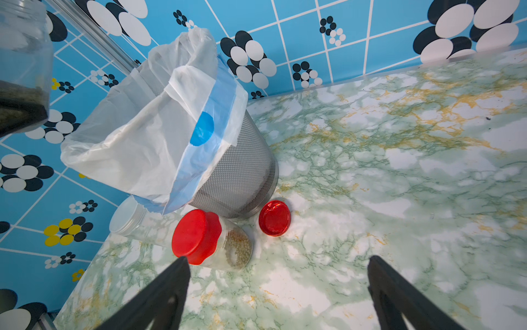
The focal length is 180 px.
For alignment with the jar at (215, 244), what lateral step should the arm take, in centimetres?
left: 8.7 cm
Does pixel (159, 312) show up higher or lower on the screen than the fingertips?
lower
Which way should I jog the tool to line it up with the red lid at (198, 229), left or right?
left
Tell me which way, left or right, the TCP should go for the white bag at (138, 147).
left
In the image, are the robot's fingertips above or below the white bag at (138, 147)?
below
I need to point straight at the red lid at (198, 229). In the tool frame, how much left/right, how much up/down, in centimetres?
left: 10.9 cm and down: 11.1 cm
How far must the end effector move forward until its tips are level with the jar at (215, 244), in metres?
0.125 m
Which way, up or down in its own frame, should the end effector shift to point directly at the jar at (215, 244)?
down
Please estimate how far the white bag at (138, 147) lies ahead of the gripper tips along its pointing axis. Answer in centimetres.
11.4 cm
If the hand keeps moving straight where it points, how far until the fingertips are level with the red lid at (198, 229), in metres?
0.131 m
